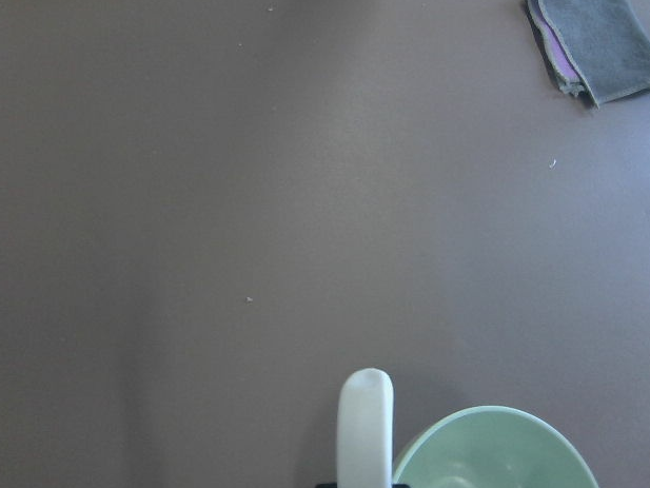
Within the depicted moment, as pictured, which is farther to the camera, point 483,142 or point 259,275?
point 483,142

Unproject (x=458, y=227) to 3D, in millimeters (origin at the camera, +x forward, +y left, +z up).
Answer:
(365, -100, 13)

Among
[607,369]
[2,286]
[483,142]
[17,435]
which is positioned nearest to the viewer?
[17,435]

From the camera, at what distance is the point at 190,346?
0.948ft

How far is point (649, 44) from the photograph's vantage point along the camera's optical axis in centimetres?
47.7

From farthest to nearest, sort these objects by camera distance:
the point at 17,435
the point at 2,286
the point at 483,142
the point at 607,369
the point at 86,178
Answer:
the point at 483,142 → the point at 607,369 → the point at 86,178 → the point at 2,286 → the point at 17,435

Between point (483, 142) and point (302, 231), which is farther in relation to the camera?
point (483, 142)

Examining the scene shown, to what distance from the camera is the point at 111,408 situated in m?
0.27

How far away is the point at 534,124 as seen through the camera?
42.0 cm

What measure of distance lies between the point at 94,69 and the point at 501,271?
0.32 meters

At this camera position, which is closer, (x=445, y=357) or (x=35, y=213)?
(x=35, y=213)

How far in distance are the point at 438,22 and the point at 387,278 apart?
0.807 feet

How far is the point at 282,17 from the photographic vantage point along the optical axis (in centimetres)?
39.1

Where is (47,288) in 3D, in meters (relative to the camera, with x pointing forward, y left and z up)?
(0.279, 0.157, -0.025)

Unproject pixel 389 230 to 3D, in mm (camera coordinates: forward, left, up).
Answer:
(349, -46, 10)

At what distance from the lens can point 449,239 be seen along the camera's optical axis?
1.179ft

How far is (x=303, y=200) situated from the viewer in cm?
34.0

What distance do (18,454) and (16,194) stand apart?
0.479ft

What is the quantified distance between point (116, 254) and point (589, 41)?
1.493 feet

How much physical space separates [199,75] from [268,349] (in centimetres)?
20.1

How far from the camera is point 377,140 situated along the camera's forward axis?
0.37m

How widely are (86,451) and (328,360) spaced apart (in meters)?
0.14

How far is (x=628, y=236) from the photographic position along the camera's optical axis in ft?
1.32
